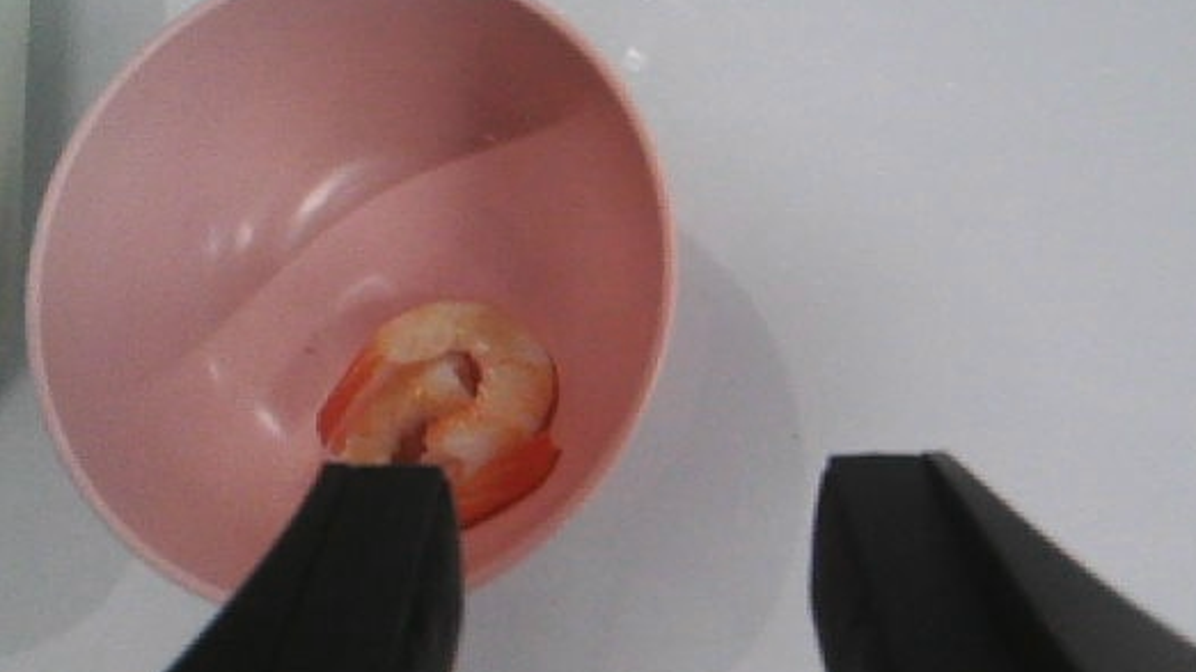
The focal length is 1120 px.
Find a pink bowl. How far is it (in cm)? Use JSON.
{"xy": [363, 138], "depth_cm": 27.2}
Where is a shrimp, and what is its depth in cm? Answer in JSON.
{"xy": [450, 386], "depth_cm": 26.2}
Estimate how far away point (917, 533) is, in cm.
9.9
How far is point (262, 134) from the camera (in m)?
0.266
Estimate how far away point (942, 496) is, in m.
0.103
